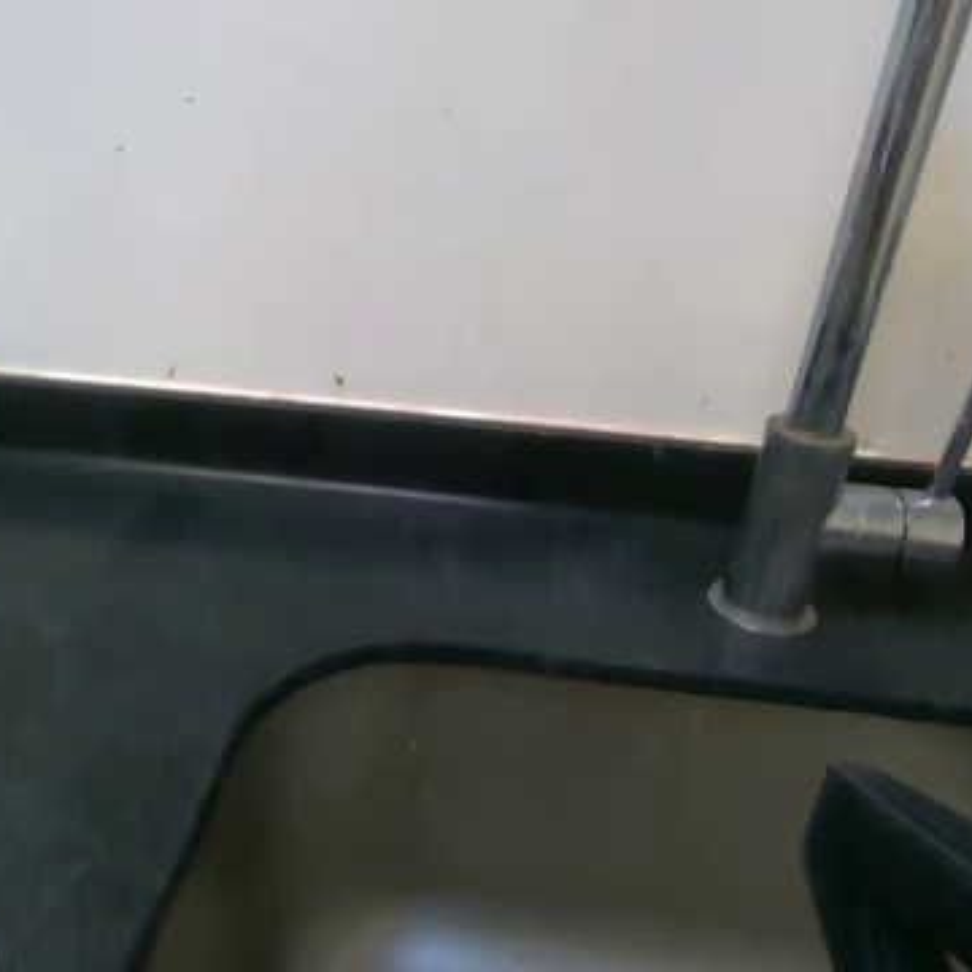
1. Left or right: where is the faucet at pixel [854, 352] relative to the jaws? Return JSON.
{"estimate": "right"}
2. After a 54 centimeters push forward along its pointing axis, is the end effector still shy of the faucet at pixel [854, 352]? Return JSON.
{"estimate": false}
